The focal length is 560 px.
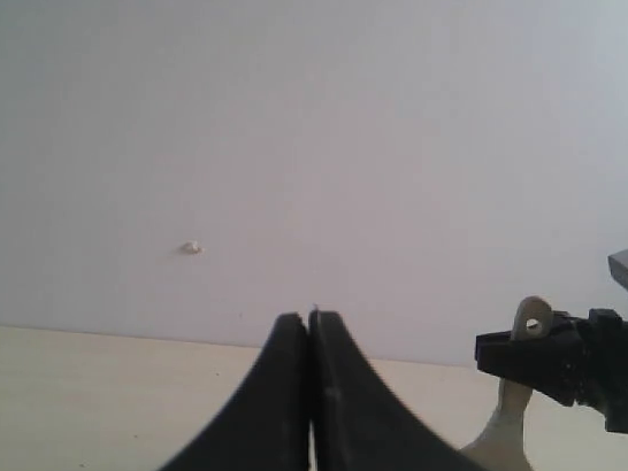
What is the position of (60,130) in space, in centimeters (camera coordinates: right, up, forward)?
(-27.1, 11.3, 59.8)

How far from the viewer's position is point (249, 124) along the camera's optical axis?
2.178 ft

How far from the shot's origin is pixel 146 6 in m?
0.580

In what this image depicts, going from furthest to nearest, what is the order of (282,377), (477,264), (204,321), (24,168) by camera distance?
(477,264) > (204,321) > (24,168) > (282,377)

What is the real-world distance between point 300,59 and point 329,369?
610mm

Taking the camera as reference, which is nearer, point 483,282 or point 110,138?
point 110,138

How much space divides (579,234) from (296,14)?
54.6 centimetres

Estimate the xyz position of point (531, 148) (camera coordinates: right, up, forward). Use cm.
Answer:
(30.7, 12.3, 80.4)

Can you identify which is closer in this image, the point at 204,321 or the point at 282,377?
the point at 282,377

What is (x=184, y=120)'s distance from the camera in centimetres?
63.8

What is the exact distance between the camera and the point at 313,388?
0.325 feet

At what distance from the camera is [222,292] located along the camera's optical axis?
738 mm

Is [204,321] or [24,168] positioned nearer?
[24,168]

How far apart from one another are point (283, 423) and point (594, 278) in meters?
0.938

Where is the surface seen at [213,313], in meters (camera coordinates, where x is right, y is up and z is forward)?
(-0.132, -0.101, 0.746)

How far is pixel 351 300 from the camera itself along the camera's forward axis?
807 millimetres

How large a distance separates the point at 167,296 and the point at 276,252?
0.487 ft

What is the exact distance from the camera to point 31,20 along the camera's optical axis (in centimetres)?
55.0

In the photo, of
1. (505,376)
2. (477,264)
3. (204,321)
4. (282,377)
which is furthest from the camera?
(477,264)

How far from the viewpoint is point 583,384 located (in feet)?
1.293

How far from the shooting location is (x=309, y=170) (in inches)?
27.92

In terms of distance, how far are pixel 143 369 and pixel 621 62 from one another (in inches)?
29.36

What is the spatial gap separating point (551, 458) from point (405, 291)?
271mm
